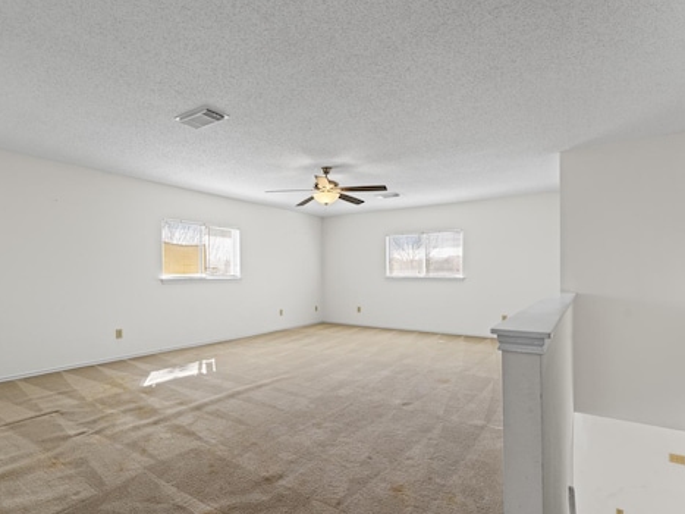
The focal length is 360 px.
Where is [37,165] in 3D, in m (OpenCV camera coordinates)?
(-3.52, -1.05, 3.91)

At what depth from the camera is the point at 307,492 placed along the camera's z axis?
6.26ft

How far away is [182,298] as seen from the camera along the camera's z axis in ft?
17.7

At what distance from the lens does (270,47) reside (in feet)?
6.81

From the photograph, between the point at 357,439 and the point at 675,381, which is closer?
the point at 357,439

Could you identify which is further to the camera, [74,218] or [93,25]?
[74,218]

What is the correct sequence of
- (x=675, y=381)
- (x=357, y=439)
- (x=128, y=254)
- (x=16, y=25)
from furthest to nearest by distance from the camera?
(x=128, y=254)
(x=675, y=381)
(x=357, y=439)
(x=16, y=25)

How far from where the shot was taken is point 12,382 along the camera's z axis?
3.51 m

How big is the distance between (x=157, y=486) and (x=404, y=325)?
6.07 metres

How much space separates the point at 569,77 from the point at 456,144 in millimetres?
1372

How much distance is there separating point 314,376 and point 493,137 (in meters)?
3.13

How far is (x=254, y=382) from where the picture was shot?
12.5 ft

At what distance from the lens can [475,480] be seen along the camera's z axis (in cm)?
210

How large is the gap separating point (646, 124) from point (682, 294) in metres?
1.59

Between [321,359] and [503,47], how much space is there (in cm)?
399

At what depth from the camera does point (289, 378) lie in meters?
4.03

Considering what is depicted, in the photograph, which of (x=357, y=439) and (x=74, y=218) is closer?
(x=357, y=439)

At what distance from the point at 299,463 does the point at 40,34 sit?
2.87m

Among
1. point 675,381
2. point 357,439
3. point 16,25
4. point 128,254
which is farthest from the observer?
point 128,254

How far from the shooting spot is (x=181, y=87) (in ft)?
8.08

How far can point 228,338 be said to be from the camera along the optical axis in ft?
20.1

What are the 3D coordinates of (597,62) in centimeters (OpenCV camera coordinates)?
(154, -118, 241)

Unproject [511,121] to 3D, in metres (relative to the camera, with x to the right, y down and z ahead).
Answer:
(1.44, -1.17, 3.33)
